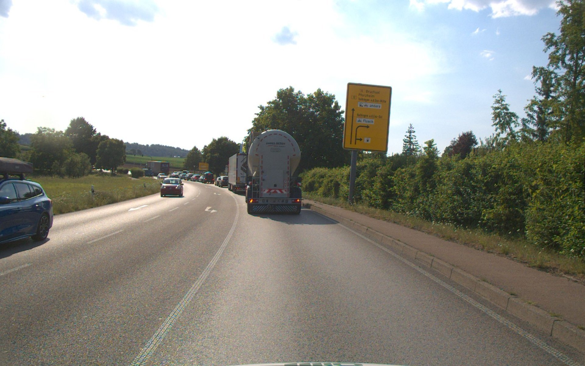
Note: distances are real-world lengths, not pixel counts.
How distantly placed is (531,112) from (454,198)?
608cm

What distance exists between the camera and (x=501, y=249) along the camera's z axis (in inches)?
395

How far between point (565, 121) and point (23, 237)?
17.1 meters

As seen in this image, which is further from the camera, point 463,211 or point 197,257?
point 463,211

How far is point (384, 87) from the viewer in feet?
90.3

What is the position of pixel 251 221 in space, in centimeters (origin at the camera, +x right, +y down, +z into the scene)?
(-176, 151, 1886)

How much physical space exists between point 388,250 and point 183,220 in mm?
9859

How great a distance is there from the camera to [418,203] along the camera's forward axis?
18406 mm

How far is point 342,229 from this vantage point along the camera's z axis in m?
16.2

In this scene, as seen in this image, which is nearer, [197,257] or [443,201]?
[197,257]

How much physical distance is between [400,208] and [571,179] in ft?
35.7

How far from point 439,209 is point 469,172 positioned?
2184 mm

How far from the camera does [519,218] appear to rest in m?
11.7

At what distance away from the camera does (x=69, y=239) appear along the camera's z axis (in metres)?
12.4

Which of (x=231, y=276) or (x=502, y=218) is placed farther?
(x=502, y=218)

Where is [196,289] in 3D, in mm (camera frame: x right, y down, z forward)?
(-1419, 1474, 6939)

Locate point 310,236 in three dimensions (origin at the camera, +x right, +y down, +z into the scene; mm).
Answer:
(385, 1538, 13956)

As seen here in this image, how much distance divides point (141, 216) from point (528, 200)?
1480cm

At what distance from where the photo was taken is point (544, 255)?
9.32 meters

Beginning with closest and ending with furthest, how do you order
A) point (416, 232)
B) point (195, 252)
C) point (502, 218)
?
1. point (195, 252)
2. point (502, 218)
3. point (416, 232)

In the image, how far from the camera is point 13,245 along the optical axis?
10435 mm

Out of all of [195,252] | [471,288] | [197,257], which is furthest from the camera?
[195,252]

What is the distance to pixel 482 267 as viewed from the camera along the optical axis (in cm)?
827
